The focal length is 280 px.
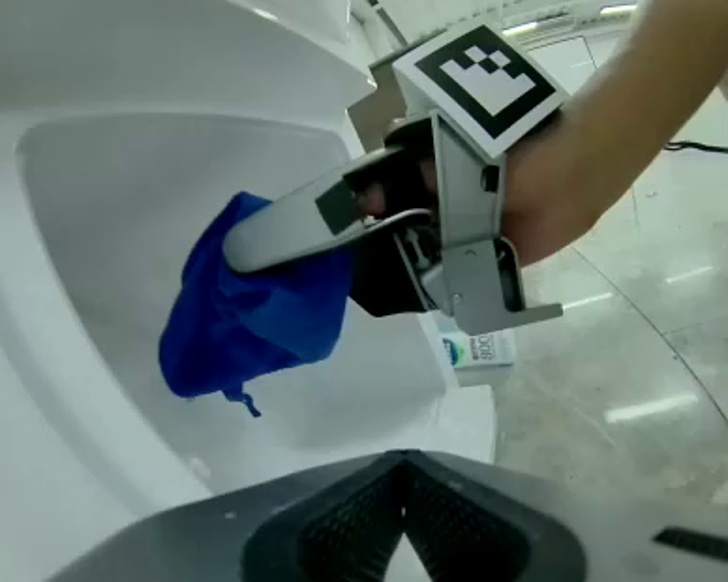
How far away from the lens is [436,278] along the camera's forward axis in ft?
0.47

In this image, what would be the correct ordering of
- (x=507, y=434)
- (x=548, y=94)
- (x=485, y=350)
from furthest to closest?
(x=485, y=350)
(x=507, y=434)
(x=548, y=94)

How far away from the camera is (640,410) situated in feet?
0.68

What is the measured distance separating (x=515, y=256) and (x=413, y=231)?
5.7cm

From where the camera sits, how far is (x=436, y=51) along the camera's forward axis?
11.3 cm

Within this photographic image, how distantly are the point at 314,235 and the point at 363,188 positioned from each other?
0.03m

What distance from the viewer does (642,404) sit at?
209 millimetres

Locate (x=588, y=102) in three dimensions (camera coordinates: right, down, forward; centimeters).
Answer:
(11.2, -10.1, 10.6)

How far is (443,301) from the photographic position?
146mm

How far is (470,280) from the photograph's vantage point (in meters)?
0.14

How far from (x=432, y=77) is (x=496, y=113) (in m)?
0.03

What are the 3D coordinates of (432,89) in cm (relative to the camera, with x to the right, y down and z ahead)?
(2.9, -9.2, 11.2)

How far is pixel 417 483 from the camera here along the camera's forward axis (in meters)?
0.09

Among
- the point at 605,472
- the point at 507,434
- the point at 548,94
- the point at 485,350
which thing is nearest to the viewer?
the point at 548,94

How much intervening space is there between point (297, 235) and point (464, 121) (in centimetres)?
9.2

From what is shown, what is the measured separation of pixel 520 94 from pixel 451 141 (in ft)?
0.15

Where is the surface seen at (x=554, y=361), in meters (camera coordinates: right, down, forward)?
(0.274, 0.100, 0.347)

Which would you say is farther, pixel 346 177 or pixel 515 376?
pixel 515 376

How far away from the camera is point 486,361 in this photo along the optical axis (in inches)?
16.06

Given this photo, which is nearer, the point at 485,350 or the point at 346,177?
the point at 346,177

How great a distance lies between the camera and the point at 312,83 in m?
0.20

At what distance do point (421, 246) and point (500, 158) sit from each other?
0.194 ft

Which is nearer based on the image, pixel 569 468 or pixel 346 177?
pixel 346 177
